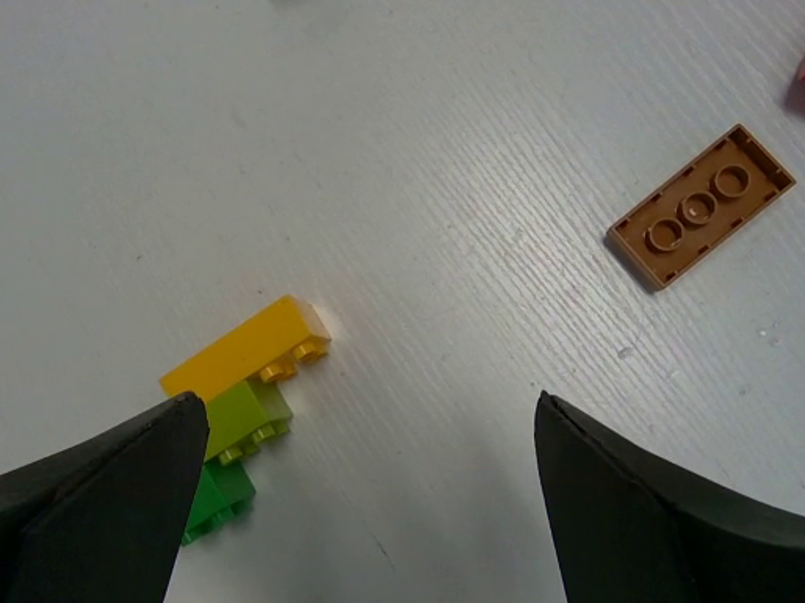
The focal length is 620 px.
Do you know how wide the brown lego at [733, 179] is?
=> About 1.2 inches
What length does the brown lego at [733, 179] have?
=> About 2.5 inches
